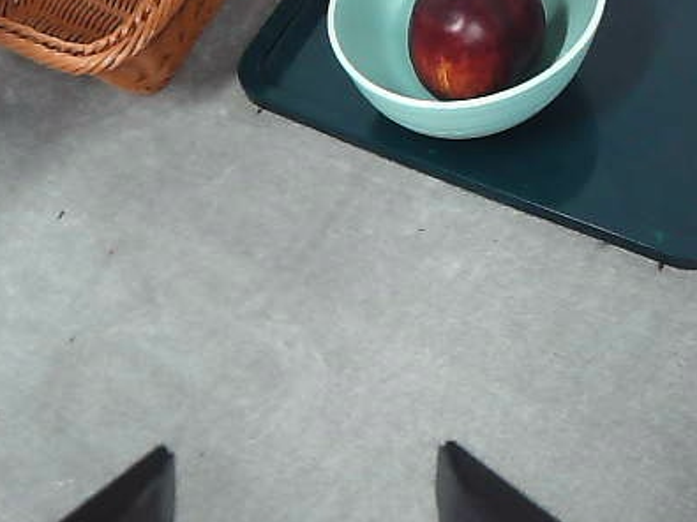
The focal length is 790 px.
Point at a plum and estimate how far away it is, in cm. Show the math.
Position in the image: (477, 27)
Endpoints: (409, 48), (540, 5)
Span in pixels = √((540 − 409)² + (48 − 5)²) = 138 px
Actual span ≈ 5.9 cm
Depth = focal length × actual span / span in pixels = 790 × 5.9 / 138 = 33.8 cm
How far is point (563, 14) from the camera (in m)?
0.367
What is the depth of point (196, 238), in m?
0.408
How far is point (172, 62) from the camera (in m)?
0.449
